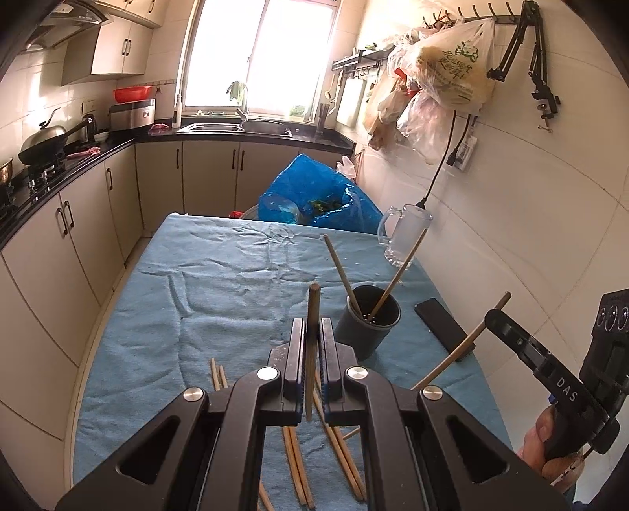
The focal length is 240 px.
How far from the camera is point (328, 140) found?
58.46 inches

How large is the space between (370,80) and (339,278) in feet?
4.35

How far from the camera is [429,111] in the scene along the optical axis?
60.9cm

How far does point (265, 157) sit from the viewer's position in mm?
1363

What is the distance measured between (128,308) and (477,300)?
798 millimetres

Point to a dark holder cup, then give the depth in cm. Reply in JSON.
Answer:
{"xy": [368, 326], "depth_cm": 30.6}

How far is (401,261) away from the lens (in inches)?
23.92

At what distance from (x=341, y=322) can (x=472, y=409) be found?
30.6 cm

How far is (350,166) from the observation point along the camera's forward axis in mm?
1239

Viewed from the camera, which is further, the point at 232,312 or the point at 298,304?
the point at 298,304

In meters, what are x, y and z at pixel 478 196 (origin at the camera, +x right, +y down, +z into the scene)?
(0.466, -0.187, 0.545)

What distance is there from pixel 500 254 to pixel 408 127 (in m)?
0.48

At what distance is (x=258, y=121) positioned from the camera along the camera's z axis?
4.430ft

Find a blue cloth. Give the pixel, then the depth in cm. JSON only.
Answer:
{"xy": [220, 283], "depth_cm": 43.1}

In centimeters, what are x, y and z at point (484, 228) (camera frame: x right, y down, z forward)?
(46.5, -9.4, 52.7)

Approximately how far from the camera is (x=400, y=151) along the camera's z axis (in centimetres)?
91.7

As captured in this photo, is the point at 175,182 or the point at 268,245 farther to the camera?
the point at 175,182

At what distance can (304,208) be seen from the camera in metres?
0.90

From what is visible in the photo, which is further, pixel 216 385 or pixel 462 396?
pixel 462 396
